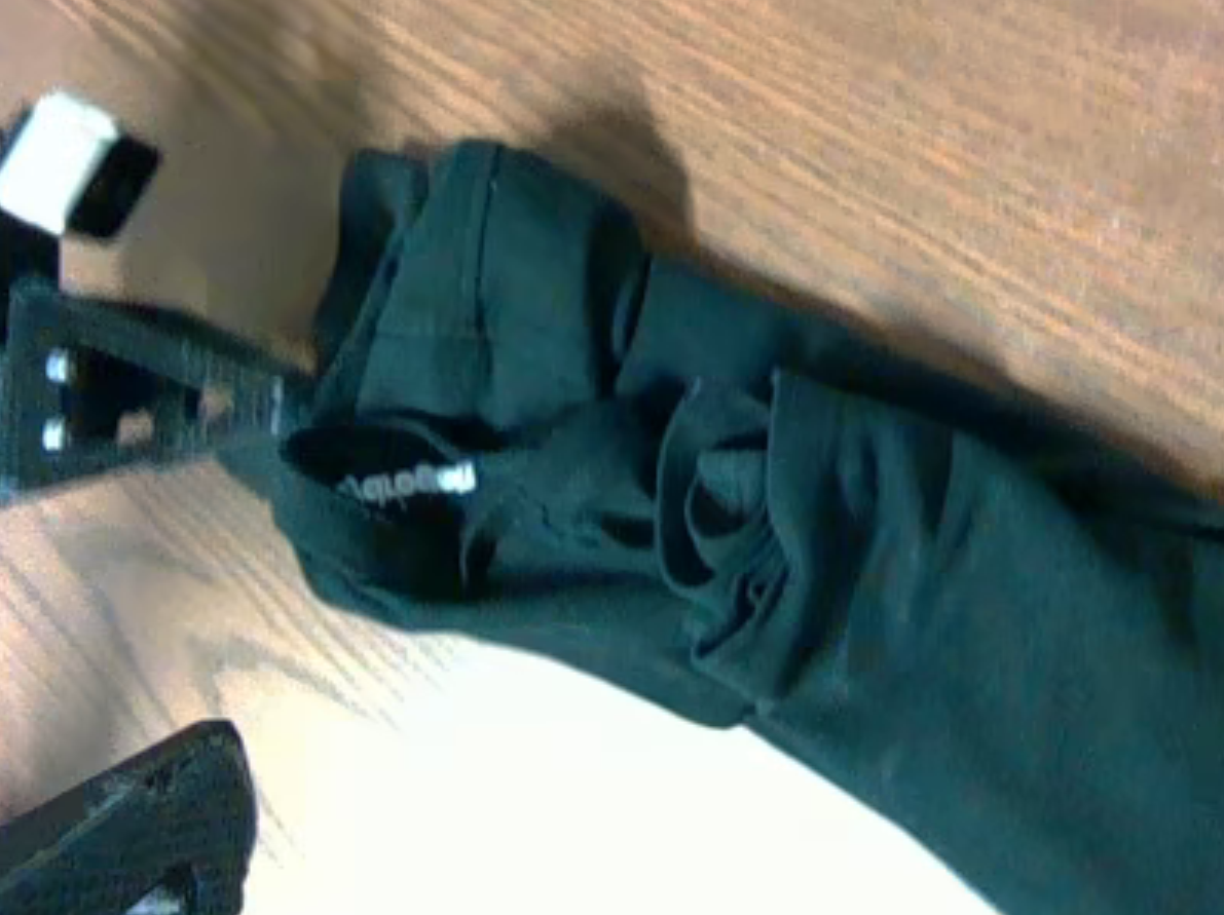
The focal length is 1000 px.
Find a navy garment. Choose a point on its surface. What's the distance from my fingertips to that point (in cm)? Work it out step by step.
Where the fingertips would meet: at (737, 799), depth ≈ 9.5 cm
Navy garment: at (630, 479), depth ≈ 30.5 cm
Forward = object depth - fingertip depth = 30.5 - 9.5 = 21.0 cm
Right of the fingertips ≈ -3.3 cm
Down from the fingertips ≈ -2.1 cm
Total distance = sqrt(forward^2 + right^2 + down^2) = sqrt(21.0^2 + (-3.3)^2 + (-2.1)^2) = 21.4 cm
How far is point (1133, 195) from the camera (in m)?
0.303
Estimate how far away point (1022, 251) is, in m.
0.315
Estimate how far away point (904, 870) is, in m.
0.328
